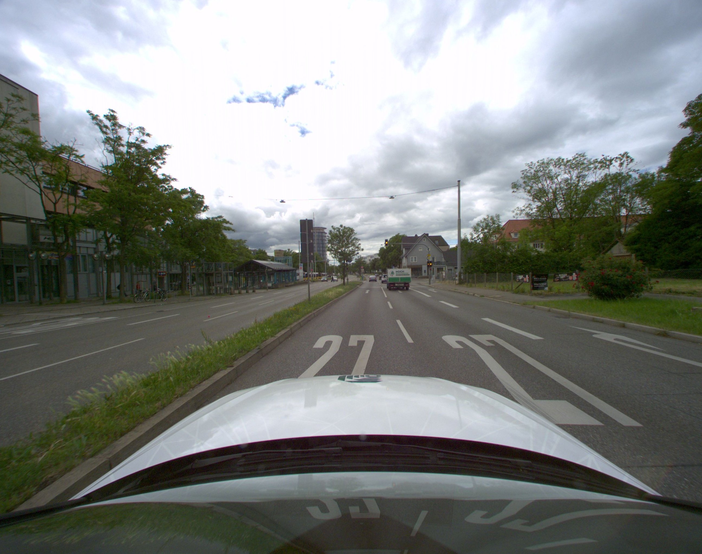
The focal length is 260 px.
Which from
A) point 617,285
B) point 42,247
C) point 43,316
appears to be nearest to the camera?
point 617,285

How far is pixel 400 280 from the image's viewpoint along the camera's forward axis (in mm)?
24458

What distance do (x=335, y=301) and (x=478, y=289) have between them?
12.8 m

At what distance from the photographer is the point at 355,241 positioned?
3231 cm

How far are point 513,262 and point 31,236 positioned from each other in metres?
43.3

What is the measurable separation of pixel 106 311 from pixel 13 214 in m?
16.8

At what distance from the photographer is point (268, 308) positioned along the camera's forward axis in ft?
46.0

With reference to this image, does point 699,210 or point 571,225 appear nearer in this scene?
point 699,210

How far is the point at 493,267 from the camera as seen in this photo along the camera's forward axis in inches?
1129

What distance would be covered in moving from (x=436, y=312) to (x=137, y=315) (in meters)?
15.5

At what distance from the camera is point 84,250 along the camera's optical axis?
2754 cm

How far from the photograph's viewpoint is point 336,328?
24.8ft

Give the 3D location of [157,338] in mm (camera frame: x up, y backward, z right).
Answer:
(-1766, -7420, -5600)

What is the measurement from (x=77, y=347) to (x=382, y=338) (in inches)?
307

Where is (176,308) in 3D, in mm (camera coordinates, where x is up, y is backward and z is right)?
(-2202, -17781, -12138)

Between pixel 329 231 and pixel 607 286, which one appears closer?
pixel 607 286

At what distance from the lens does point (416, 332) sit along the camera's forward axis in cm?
687

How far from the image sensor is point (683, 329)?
5989 millimetres

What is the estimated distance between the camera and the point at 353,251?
28.6 meters

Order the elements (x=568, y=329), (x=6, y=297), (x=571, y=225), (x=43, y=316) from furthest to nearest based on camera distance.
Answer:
(x=571, y=225), (x=6, y=297), (x=43, y=316), (x=568, y=329)

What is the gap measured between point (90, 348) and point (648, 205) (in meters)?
35.3

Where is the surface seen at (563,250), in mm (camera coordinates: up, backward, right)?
(3297, -34409, 27159)

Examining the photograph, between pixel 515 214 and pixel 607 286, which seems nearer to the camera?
pixel 607 286
